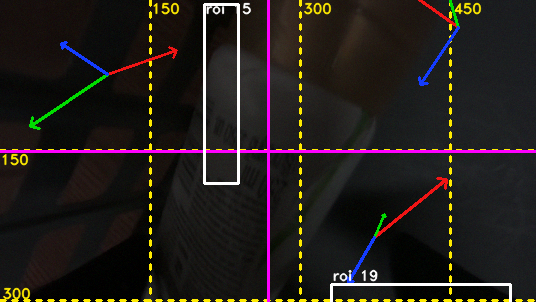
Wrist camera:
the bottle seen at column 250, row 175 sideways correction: Left: 0.3 cm
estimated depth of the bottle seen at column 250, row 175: 6.6 cm
